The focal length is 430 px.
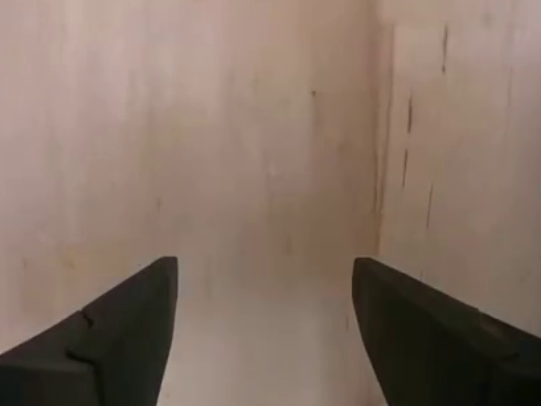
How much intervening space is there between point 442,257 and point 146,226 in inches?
3.55

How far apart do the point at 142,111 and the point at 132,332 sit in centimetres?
6.5

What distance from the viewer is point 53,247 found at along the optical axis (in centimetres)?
11.1

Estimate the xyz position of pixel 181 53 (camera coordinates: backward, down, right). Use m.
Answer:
(-0.113, -0.040, -0.024)

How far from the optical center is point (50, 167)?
0.356ft

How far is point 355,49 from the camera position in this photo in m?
0.124

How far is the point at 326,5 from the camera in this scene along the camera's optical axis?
120 millimetres

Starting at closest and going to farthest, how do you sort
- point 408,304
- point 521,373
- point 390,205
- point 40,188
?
1. point 521,373
2. point 408,304
3. point 40,188
4. point 390,205

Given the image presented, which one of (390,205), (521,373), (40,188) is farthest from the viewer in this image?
(390,205)

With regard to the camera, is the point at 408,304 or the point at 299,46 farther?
the point at 299,46

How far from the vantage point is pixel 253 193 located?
4.79 inches

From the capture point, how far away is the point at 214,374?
0.125 metres

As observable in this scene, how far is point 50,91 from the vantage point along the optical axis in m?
0.106

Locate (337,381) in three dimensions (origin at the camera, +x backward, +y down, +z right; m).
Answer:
(-0.134, 0.055, 0.020)

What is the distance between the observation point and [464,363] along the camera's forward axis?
6.8 centimetres

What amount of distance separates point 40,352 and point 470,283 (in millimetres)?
126

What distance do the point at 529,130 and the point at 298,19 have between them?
0.080 metres

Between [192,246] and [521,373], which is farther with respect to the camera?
[192,246]

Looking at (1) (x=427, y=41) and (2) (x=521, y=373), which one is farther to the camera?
(1) (x=427, y=41)

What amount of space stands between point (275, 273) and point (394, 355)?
0.149 ft

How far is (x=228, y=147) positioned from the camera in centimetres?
11.9

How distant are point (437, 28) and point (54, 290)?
0.431 ft

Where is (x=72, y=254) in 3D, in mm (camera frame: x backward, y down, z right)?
(-112, 14, -54)
